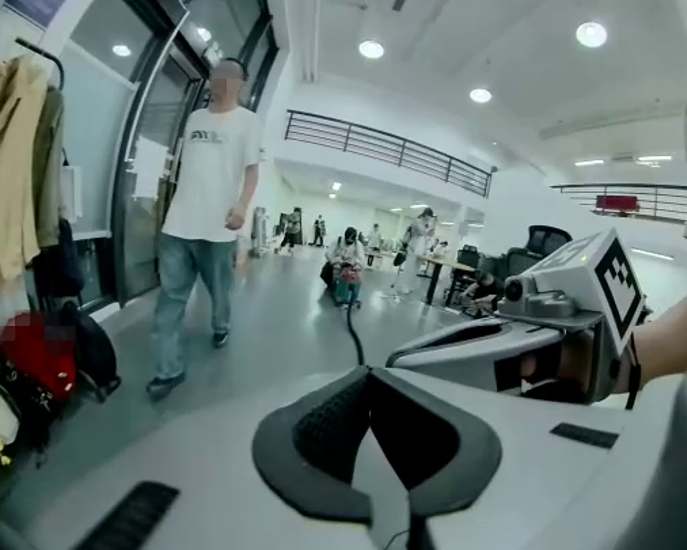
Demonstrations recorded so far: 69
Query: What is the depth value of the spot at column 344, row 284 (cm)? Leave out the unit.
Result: 265
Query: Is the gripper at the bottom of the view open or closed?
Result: The gripper's tips are together, so it looks closed, with a gap nearer its base.
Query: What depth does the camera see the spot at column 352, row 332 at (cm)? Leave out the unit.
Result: 198
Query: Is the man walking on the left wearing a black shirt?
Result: No, his shirt is white.
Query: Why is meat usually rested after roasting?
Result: So it keeps its juices
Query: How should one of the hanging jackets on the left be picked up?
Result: Lift it gently by its collar.
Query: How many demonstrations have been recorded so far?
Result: 69 demonstrations
